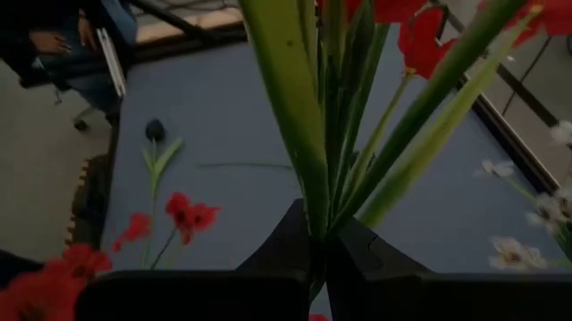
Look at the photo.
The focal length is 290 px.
Euclidean point (143, 148)–point (54, 178) (metres):
1.479
larger camera distance point (124, 256) or point (20, 169):
point (20, 169)
range to point (74, 23) (metres):
0.701
dist point (124, 256) to point (74, 23) (metres):
0.603
point (552, 120) z-depth (metres):
1.518
range offset point (54, 178) behind point (189, 258) (metres):
1.182
depth of point (143, 148) (metres):
0.595
